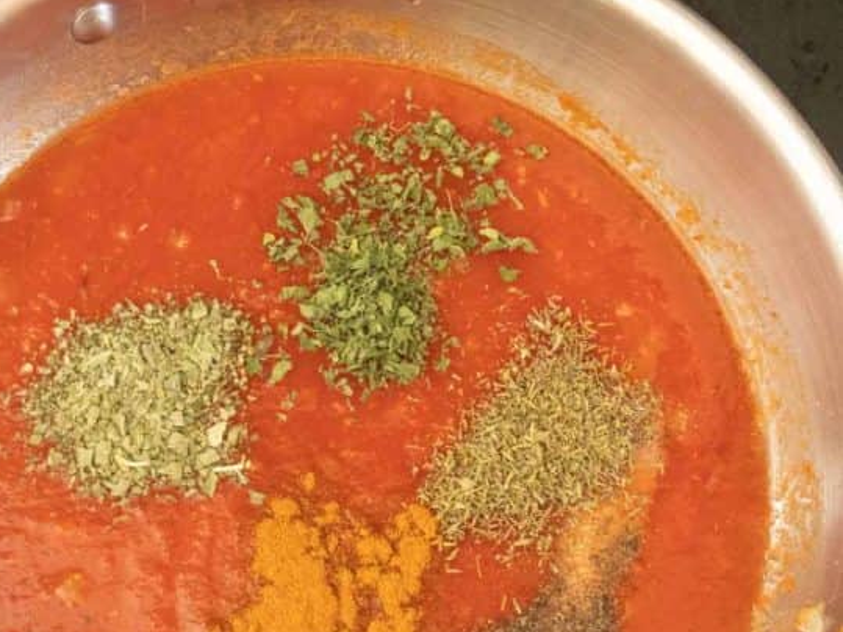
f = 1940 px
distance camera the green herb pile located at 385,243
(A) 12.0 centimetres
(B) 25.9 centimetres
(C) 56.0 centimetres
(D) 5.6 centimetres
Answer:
(C) 56.0 centimetres
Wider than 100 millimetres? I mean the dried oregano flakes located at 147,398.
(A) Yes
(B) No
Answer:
(B) No
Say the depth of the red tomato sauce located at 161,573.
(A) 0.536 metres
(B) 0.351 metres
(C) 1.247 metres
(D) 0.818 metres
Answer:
(A) 0.536 metres
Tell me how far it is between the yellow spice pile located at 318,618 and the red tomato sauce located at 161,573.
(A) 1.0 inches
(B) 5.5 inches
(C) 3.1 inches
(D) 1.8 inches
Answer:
(D) 1.8 inches
